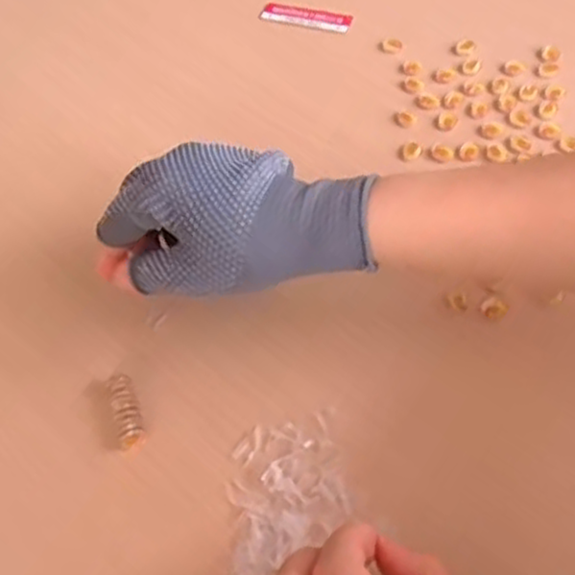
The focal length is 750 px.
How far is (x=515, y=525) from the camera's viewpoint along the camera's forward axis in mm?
359

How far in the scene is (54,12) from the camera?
1.927ft

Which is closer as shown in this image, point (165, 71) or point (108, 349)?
point (108, 349)

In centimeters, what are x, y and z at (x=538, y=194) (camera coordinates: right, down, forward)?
(11.2, -4.1, 32.9)

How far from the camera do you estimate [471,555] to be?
0.354m

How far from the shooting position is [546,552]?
35.0 cm

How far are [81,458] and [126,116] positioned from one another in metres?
0.241

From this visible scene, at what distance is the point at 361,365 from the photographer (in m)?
0.406

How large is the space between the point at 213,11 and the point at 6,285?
0.871 ft

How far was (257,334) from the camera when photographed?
1.382 feet

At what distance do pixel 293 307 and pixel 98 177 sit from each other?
0.167m

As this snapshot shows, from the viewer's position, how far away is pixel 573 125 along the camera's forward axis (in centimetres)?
47.5

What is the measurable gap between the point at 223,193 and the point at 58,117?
226 mm

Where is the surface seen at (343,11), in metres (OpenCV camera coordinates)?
(0.043, -0.212, 0.554)

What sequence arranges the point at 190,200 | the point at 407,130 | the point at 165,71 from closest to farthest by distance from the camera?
the point at 190,200 → the point at 407,130 → the point at 165,71

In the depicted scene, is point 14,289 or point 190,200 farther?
point 14,289

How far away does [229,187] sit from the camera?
0.359 metres

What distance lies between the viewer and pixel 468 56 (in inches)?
20.23

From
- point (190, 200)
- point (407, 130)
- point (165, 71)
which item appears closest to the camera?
point (190, 200)

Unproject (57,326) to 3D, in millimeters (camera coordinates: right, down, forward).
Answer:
(-133, 22, 438)

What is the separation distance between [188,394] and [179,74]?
0.249 meters

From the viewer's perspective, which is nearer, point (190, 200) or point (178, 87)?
point (190, 200)

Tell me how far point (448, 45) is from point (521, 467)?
0.987 feet
